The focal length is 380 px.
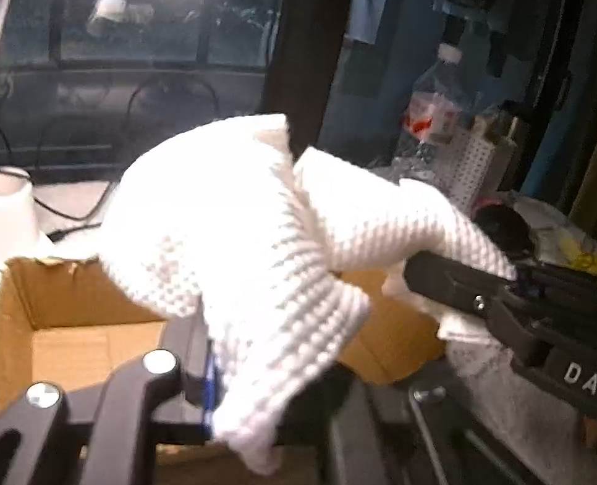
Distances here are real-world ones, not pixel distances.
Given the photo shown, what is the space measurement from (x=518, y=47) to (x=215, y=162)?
1.709 meters

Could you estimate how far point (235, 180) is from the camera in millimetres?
106

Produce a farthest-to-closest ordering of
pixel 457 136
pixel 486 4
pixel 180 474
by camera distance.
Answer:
pixel 486 4 → pixel 457 136 → pixel 180 474

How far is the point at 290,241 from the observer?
0.093m

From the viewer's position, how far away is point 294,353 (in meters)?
0.074

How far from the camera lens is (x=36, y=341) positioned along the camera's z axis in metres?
0.210

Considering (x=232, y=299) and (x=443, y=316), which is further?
(x=443, y=316)

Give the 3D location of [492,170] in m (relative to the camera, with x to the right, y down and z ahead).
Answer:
(0.302, -0.098, 0.521)

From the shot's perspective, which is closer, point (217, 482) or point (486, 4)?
point (217, 482)

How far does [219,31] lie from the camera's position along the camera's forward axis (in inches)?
16.99

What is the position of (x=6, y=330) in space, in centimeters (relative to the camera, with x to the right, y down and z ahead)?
(-15.9, 5.6, 16.2)

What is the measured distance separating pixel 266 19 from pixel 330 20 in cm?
9.0

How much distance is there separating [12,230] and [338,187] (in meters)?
0.252

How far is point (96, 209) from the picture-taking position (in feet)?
1.114

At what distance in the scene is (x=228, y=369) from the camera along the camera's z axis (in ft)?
0.250

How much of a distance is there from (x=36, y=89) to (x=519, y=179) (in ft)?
4.091

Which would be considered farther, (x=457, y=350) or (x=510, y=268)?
(x=457, y=350)

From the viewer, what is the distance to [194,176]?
4.26 inches

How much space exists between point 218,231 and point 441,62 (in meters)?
0.426

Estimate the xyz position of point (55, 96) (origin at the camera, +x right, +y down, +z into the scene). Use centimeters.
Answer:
(-27.8, -16.5, 34.7)

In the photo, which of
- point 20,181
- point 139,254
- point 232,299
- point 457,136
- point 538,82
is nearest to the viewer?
point 232,299

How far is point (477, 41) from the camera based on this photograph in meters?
1.480

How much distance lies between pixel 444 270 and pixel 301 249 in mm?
84
